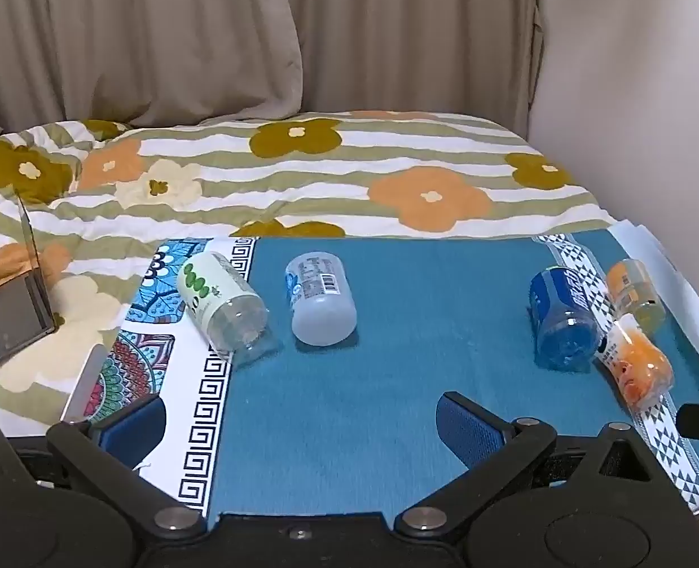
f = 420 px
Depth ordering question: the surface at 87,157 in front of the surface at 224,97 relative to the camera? yes
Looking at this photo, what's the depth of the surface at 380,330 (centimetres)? 41.6
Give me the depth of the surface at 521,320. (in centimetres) 43.0
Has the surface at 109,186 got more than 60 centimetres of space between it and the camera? yes
